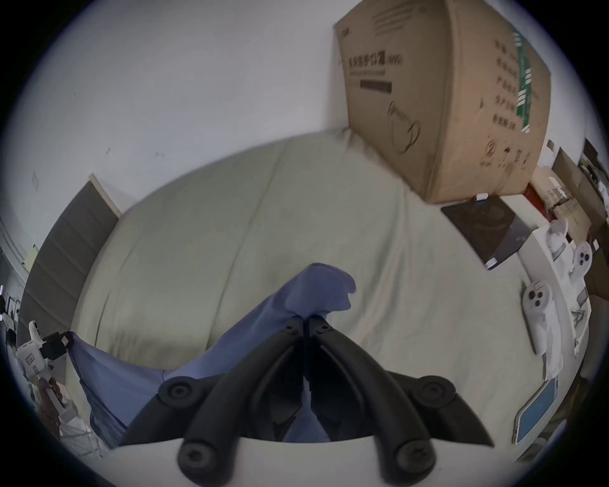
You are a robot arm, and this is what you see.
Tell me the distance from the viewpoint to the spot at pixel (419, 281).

~22.4 centimeters

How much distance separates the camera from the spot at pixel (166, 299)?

~28.2 centimeters

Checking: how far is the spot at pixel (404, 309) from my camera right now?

~20.6 centimeters

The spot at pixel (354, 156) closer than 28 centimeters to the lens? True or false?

false

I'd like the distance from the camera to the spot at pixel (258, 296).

~25.8 centimeters

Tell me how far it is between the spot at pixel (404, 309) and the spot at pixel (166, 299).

~41.7 centimeters

